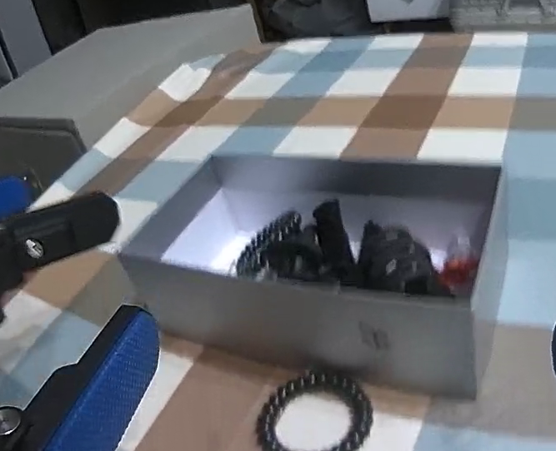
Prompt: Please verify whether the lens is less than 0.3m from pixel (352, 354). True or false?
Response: True.

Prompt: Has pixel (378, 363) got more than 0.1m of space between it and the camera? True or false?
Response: True.

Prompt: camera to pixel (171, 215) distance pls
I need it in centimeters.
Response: Around 29.5cm.

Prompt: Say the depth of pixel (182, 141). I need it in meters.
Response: Around 0.506m.

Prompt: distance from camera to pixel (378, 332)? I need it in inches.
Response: Around 7.9in.

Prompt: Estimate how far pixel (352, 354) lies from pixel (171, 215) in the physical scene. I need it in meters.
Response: Around 0.135m.

